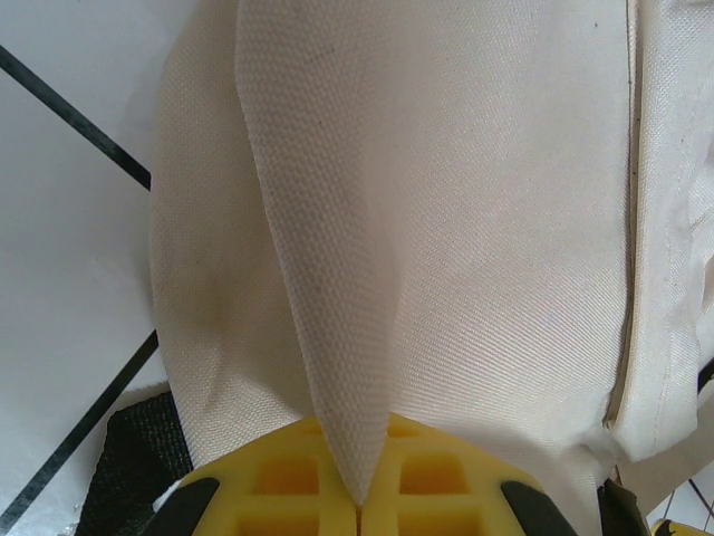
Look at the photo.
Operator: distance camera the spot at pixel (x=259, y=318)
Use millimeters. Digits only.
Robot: 120
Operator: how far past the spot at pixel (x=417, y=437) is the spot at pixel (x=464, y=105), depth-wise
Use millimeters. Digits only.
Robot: 54
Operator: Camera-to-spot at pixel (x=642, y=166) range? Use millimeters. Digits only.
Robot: 163
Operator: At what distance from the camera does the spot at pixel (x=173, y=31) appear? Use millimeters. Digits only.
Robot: 120
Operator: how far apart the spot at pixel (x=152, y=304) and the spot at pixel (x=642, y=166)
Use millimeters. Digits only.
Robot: 176
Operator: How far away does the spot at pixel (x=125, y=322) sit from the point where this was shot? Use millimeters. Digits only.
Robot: 119
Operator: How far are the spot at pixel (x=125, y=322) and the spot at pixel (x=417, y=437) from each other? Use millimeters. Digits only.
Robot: 86
